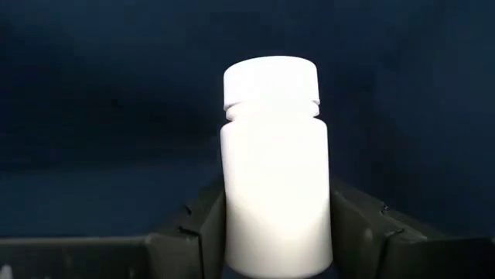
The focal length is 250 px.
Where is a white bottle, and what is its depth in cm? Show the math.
Pixel: (274, 136)
Endpoints: (223, 170), (328, 165)
Span in the image = sqrt((328 - 223)**2 + (170 - 165)**2) = 105 px
True span ~ 3.6 cm
Distance from the camera = focal length * true span / span in the image = 250 * 3.6 / 105 = 8.6 cm
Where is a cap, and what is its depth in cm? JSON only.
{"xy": [275, 78], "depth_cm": 8.3}
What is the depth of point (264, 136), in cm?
8.0
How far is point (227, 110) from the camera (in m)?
0.093
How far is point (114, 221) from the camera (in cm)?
23.6
